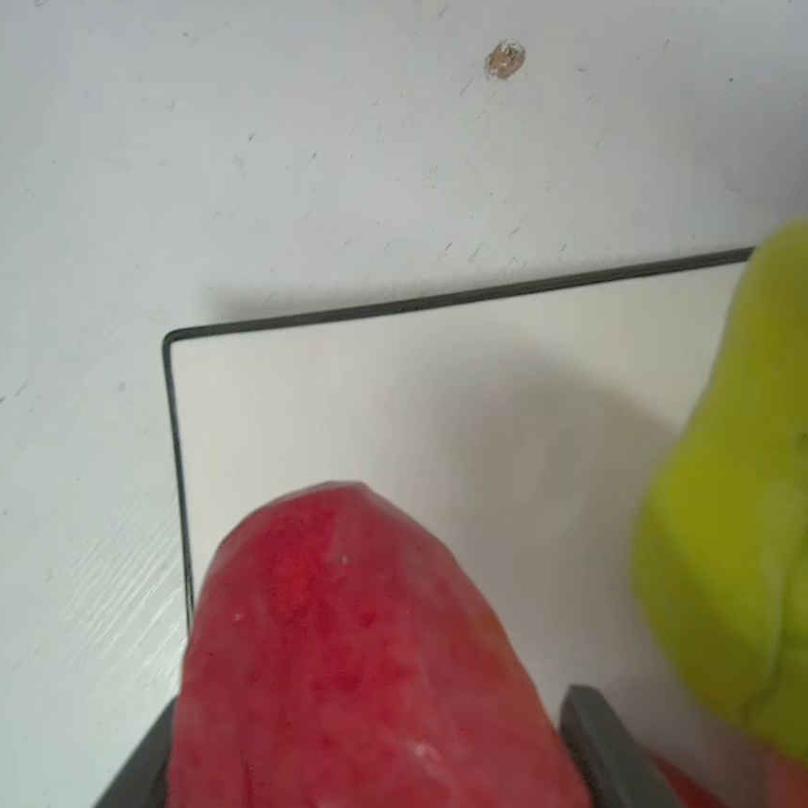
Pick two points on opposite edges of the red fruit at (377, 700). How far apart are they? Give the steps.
Real size ≈ 4.2 cm
Edge pixels: (179, 700), (539, 700)
Apparent size = 539 - 179 = 360 px
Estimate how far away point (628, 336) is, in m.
0.165
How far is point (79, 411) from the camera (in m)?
0.193
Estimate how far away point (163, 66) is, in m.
0.207
